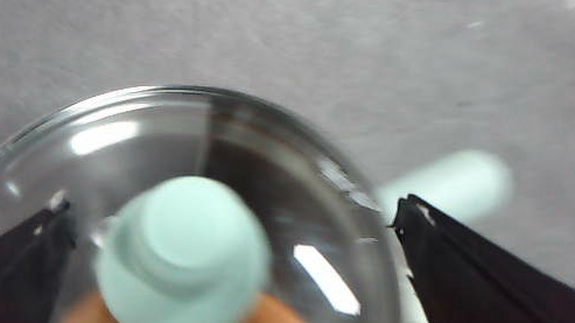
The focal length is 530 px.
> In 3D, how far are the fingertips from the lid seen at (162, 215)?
Roughly 26 mm.
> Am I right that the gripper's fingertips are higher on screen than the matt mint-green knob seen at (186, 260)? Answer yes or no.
Yes.
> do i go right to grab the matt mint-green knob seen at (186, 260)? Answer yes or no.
No.
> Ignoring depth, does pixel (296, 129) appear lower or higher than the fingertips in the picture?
Higher.
